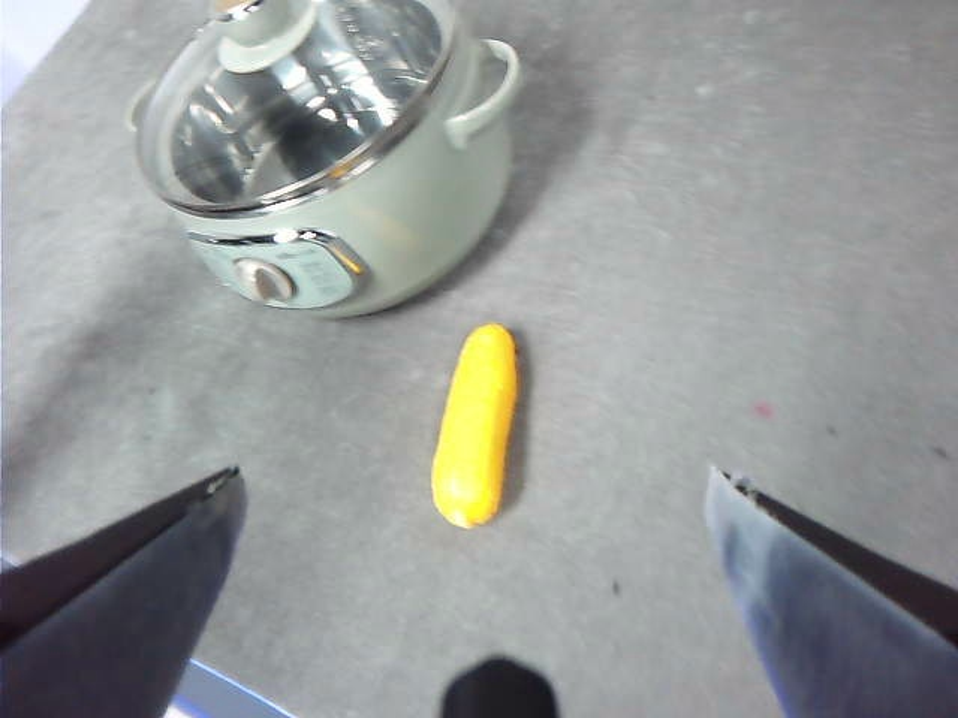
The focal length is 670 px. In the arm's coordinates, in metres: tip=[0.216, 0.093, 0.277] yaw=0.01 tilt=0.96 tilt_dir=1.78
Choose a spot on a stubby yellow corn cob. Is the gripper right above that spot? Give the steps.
Stubby yellow corn cob: at (481, 404)
Spot straight below the gripper: (621, 672)
Offset right in the image: about -0.068 m
Offset up in the image: about 0.146 m
Image right, in the arm's axes = (cos(yaw), sin(yaw)) = (cos(0.01), sin(0.01)) = (1.000, 0.010)
Image up, in the arm's axes = (-sin(yaw), cos(yaw)) = (-0.010, 1.000)
Move = offset right * image right + offset up * image up = -0.068 * (1.000, 0.010) + 0.146 * (-0.010, 1.000) = (-0.069, 0.145) m
New position = tip + move = (0.216, 0.093) + (-0.069, 0.145) = (0.147, 0.238) m
Distance to move = sqrt((-0.069)^2 + 0.145^2) = 0.161 m
Lined up (within 0.02 m)? 0.161 >= 0.02, so no
